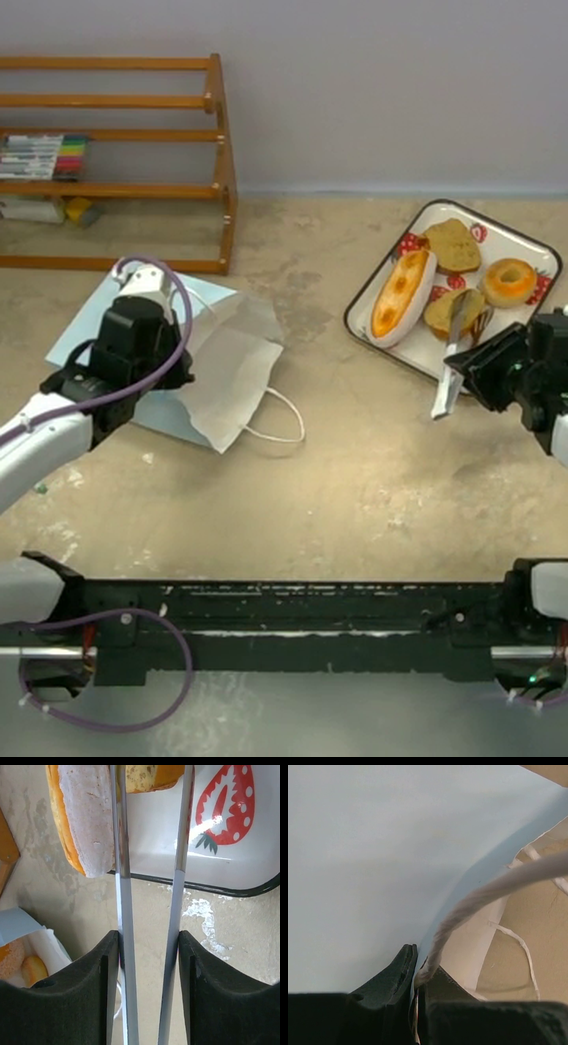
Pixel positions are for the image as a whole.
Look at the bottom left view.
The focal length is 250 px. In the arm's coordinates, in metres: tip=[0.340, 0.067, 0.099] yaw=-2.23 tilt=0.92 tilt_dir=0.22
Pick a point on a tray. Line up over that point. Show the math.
Tray: at (273, 875)
Going straight down, the gripper lands at: (224, 900)
Gap right in the image ≈ 0.041 m
Gap up in the image ≈ 0.030 m
Image right, in the arm's axes = (cos(yaw), sin(yaw)) = (cos(-2.23), sin(-2.23)) = (-0.612, -0.790)
Image up, in the arm's axes = (-sin(yaw), cos(yaw)) = (0.790, -0.612)
Move = gap right × image right + gap up × image up = 0.041 × (-0.612, -0.790) + 0.030 × (0.790, -0.612) = (-0.001, -0.051) m
Target = tip + move = (0.340, 0.067) + (-0.001, -0.051) = (0.339, 0.016) m
Distance to move = √((-0.001)² + (-0.051)²) = 0.051 m
Lined up already (within 0.02 m)? 0.051 ≥ 0.02, so no
